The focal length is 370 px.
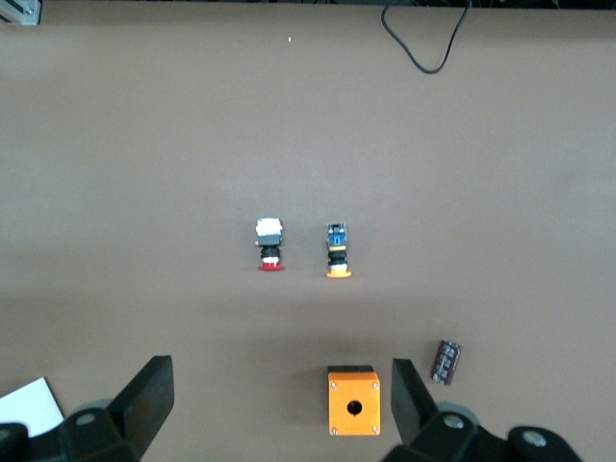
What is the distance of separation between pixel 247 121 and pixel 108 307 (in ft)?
1.209

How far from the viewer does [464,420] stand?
0.343ft

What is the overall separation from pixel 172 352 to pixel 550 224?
0.629m

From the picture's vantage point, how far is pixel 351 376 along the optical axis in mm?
541

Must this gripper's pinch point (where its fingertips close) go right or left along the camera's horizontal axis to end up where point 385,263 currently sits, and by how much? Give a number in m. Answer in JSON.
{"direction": "right", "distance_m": 0.128}

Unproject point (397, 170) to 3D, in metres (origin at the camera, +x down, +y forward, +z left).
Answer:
(-0.097, 0.584, -0.137)

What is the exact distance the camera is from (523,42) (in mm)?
581

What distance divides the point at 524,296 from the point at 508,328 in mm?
56

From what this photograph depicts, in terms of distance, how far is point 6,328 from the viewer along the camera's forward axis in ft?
1.930

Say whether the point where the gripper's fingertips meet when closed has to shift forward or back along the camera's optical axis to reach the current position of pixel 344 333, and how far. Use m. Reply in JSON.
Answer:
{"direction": "forward", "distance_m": 0.421}

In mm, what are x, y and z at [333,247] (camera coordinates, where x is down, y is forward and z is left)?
(23, 551, -34)

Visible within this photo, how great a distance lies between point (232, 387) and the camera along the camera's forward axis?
1.924 ft

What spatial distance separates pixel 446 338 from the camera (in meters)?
0.584

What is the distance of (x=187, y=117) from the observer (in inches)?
23.08

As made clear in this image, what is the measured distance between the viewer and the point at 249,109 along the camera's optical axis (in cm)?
58.6

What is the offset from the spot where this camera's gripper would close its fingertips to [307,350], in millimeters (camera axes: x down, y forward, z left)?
(127, 422, -6)

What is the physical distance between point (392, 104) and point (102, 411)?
57.0cm

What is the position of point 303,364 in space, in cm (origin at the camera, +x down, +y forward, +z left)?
(20.8, 58.6, 1.1)

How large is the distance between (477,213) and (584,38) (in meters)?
0.321

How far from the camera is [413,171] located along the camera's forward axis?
584 mm

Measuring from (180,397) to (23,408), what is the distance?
0.212 meters

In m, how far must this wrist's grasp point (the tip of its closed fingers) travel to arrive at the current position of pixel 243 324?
0.442
